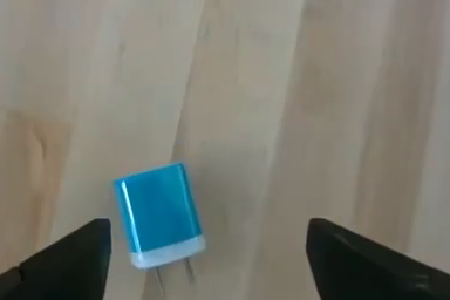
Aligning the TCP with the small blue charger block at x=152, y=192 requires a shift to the left.
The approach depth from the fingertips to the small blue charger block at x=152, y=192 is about 2.7 centimeters.
